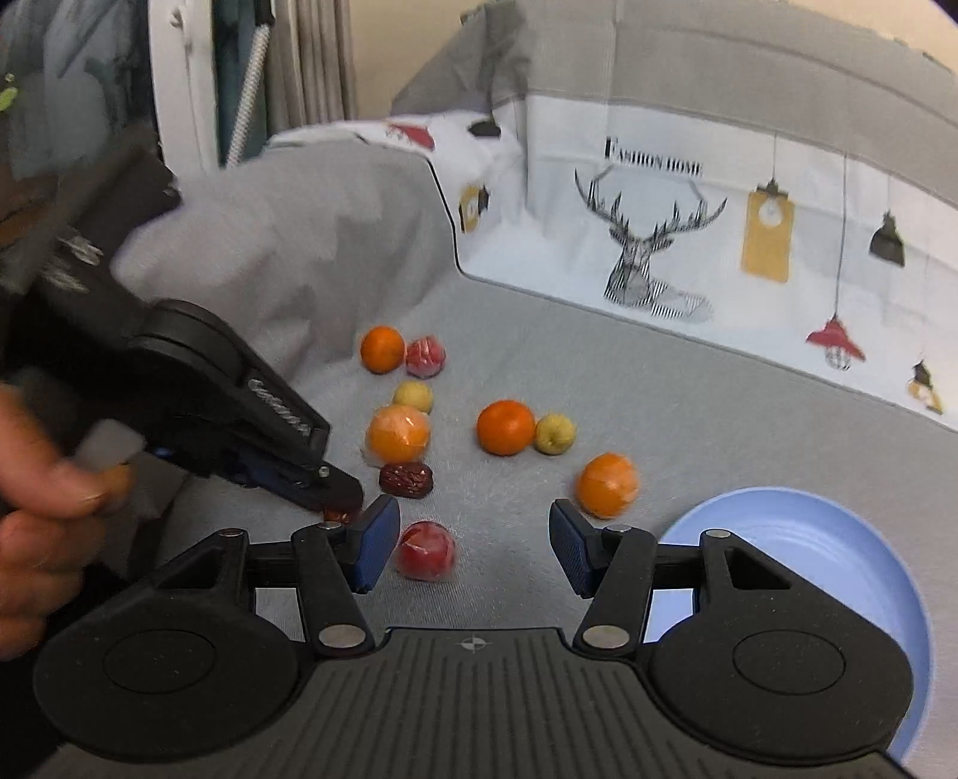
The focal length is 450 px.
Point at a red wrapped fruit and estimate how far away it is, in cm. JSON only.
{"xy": [427, 550], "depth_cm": 21.2}
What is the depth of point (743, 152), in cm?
41.1
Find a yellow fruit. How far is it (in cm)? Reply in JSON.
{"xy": [554, 435], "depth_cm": 28.1}
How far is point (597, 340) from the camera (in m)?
0.399
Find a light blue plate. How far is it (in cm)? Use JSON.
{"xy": [809, 540], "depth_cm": 20.8}
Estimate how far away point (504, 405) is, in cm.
28.6
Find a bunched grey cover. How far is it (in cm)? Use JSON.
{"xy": [288, 252], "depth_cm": 28.5}
